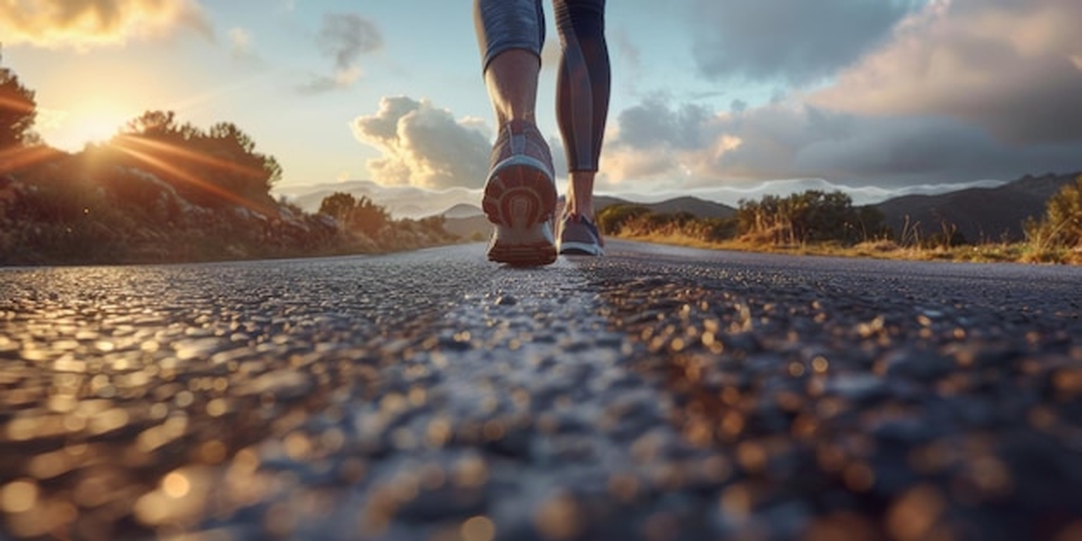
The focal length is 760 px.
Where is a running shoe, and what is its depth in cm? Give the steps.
Location: (521, 197)
Edges: (519, 121), (522, 265)
Span in the image = √((522 − 519)² + (265 − 121)²) = 144 px
Real span ≈ 21.0 cm
Distance = focal length × real span ÷ span in the image = 760 × 21.0 ÷ 144 = 110.8 cm
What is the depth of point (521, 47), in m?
1.19
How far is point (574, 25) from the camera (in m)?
1.44
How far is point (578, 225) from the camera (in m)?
1.49
